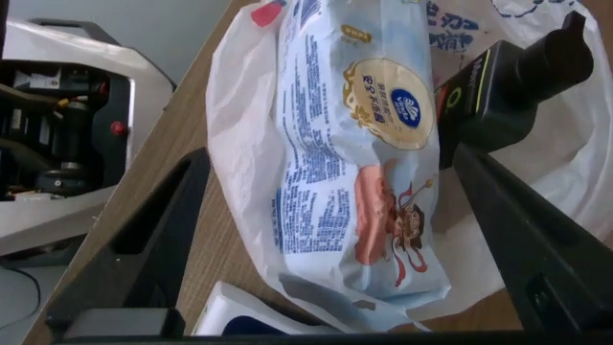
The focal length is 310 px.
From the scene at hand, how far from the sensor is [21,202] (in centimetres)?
68.5

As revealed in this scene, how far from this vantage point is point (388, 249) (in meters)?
0.154

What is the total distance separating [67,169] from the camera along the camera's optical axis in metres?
0.749

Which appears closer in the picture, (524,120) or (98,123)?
(524,120)

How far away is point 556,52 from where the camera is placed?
16.7 centimetres

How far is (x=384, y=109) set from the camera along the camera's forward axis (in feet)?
0.519

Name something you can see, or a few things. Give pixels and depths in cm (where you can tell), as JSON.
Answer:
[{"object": "bottle", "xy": [518, 86], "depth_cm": 18.4}, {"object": "bag", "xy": [239, 144]}, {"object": "wipes pack", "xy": [354, 144], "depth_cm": 15.3}]

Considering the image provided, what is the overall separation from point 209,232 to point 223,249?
0.055ft

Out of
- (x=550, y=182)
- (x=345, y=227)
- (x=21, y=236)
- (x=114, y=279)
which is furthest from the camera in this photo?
(x=21, y=236)

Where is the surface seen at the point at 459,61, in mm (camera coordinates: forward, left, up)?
(293, -144, 103)

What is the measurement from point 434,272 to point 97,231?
21.9cm

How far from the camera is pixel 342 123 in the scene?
15.2 cm

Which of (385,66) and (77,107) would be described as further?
(77,107)

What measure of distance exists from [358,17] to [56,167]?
2.810 feet

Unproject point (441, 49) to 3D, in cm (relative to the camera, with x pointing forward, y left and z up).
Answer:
(29.3, -12.6, 11.5)

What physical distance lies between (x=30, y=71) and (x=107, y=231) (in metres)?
0.803

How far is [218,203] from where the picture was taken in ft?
0.783

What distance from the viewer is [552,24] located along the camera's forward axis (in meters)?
0.223
